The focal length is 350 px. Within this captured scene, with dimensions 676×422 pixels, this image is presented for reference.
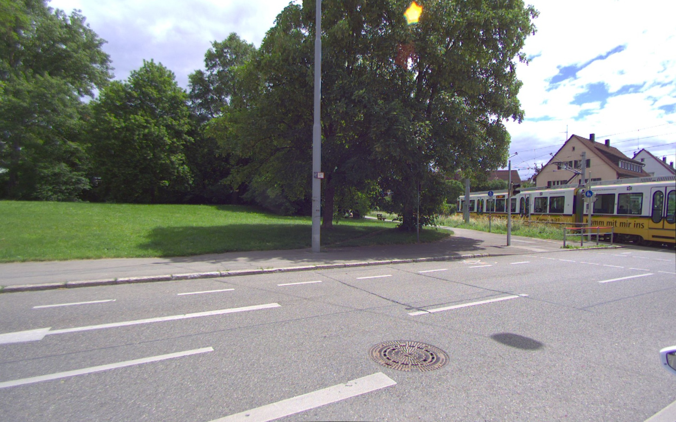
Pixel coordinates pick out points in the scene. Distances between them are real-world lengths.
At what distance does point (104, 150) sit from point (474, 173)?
1326 inches

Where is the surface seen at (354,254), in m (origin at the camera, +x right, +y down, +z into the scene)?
(0.46, 1.30, 11.47)

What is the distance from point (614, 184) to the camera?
20.6 meters

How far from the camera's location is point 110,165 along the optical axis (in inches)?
1274

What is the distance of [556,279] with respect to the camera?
801 centimetres

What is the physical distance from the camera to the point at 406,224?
19.2 metres

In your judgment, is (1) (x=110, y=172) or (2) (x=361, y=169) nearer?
(2) (x=361, y=169)

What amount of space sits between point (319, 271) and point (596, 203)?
78.6 feet

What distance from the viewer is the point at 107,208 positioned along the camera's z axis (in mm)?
24732

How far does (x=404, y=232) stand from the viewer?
17900mm

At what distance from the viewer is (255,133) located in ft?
49.5

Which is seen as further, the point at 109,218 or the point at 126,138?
the point at 126,138

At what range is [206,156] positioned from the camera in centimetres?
4360

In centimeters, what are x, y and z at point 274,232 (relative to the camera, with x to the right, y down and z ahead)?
(-299, 83, 1573)

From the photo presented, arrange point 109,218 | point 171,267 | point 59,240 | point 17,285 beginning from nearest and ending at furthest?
point 17,285 → point 171,267 → point 59,240 → point 109,218

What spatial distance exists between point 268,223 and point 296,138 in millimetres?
6116

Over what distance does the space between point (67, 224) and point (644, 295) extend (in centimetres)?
2057

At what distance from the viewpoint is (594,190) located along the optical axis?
21986mm

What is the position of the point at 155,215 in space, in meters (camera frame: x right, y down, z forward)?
(-12.04, 0.14, 22.53)

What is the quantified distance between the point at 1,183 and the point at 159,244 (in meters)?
44.2

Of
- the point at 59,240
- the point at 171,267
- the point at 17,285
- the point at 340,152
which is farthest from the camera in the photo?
the point at 340,152

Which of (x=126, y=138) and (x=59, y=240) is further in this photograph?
(x=126, y=138)

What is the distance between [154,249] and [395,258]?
299 inches
